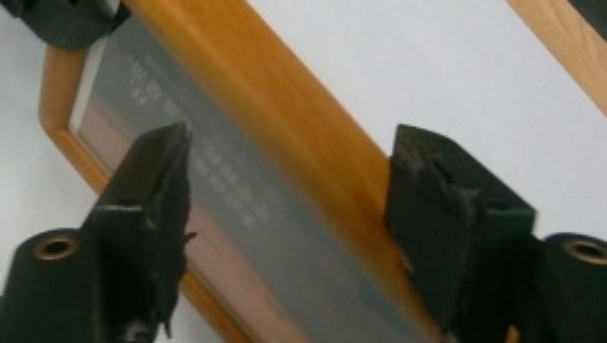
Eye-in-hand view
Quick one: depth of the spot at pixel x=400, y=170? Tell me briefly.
The spot at pixel x=400, y=170 sits about 0.09 metres away.
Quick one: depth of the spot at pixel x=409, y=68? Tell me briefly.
The spot at pixel x=409, y=68 sits about 0.32 metres away.
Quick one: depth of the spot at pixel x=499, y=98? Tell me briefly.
The spot at pixel x=499, y=98 sits about 0.33 metres away.
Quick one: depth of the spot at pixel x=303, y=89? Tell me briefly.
The spot at pixel x=303, y=89 sits about 0.10 metres away.
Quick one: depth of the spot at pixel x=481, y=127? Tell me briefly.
The spot at pixel x=481, y=127 sits about 0.32 metres away.
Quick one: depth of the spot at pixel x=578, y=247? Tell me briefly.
The spot at pixel x=578, y=247 sits about 0.07 metres away.
